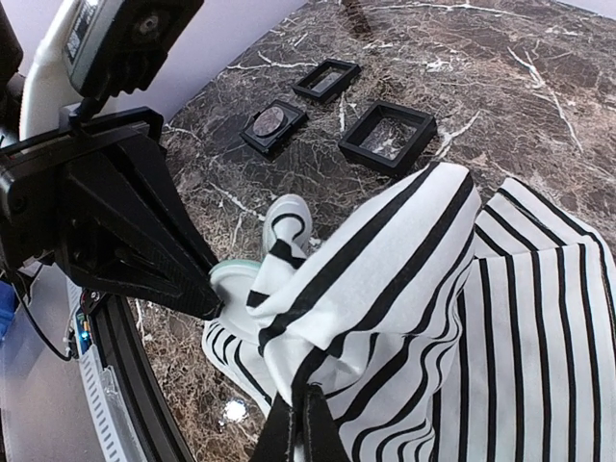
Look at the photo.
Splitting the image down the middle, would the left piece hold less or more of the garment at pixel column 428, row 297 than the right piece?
Less.

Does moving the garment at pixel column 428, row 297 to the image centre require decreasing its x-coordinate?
Yes.

